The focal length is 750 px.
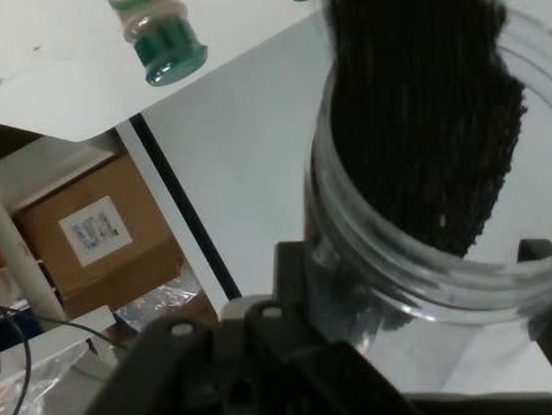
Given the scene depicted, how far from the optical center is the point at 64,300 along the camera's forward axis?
1.419 m

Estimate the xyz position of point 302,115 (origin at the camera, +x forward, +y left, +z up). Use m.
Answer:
(1.072, -0.038, 0.132)

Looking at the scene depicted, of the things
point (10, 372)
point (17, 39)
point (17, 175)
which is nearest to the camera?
point (17, 39)

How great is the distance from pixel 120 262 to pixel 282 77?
52.2 centimetres

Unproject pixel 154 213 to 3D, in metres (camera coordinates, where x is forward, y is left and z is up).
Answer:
(1.372, 0.222, -0.011)

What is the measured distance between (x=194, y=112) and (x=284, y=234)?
0.767 feet

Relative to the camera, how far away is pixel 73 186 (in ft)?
4.538

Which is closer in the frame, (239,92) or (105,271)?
(239,92)

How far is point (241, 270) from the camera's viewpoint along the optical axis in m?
1.191

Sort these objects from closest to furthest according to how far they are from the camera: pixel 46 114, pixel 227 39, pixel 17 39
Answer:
pixel 17 39 < pixel 46 114 < pixel 227 39

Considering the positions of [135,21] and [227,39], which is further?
[227,39]

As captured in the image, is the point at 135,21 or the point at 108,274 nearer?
the point at 135,21

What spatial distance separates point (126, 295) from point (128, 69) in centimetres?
76.6

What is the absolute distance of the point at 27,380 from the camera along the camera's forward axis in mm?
946

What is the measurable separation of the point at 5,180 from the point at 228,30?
2.110 feet

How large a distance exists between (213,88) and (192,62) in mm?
731

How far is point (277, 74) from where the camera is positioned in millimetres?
1073

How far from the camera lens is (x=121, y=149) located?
4.461 ft

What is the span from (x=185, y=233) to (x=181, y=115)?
213 mm

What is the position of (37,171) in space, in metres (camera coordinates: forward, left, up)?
(1.215, 0.380, 0.058)

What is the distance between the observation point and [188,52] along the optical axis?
15.61 inches

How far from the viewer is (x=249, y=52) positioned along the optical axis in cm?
109.1

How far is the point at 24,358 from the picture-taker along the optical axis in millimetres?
942
